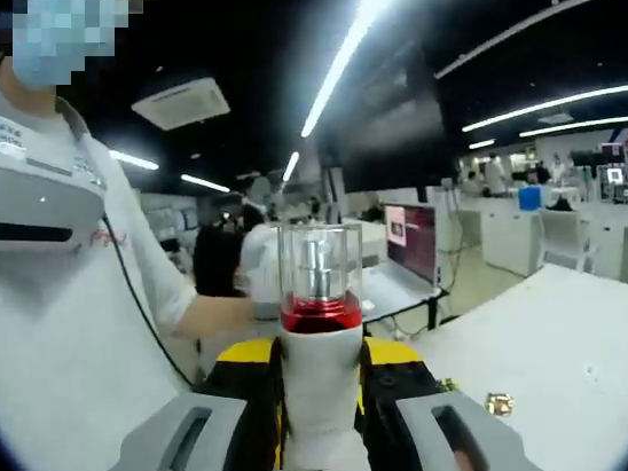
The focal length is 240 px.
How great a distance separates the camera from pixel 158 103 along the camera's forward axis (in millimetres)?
1959

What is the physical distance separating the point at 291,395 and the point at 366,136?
0.760m

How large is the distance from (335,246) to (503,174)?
17.360ft

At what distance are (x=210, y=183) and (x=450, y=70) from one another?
5.127 metres

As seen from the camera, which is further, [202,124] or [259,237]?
[202,124]

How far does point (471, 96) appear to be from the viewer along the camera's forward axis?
3162mm

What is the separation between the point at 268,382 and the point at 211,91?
2789 mm

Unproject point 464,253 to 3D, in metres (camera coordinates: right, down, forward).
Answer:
(2.278, 0.285, 3.171)

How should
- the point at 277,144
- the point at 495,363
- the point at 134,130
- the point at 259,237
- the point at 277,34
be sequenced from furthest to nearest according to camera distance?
the point at 277,144 > the point at 134,130 > the point at 277,34 > the point at 495,363 > the point at 259,237

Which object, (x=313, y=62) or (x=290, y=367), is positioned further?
(x=313, y=62)

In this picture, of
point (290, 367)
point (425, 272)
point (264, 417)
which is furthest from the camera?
point (425, 272)

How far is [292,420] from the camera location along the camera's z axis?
94mm

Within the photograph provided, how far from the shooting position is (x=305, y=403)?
9.2 centimetres

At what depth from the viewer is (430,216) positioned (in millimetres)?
598

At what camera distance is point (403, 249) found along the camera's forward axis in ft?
2.545

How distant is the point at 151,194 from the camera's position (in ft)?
15.346

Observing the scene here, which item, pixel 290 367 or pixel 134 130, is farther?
pixel 134 130

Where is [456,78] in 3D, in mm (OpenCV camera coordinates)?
(2194, -2441, 2699)

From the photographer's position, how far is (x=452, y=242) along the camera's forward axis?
3.271 meters

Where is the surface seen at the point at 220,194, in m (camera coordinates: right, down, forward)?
(-2.078, -0.910, 5.071)

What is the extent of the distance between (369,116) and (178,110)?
2.616 meters

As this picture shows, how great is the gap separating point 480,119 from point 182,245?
717.7 cm

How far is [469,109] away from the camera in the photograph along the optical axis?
365.0 cm
